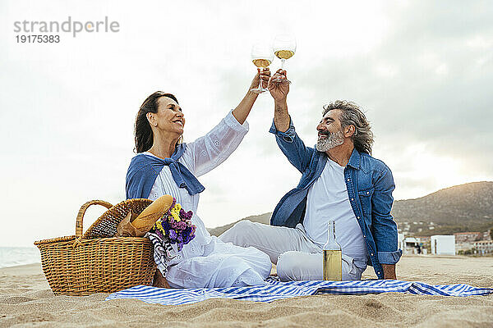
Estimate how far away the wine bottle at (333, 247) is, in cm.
286.5
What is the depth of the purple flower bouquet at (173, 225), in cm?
287.3
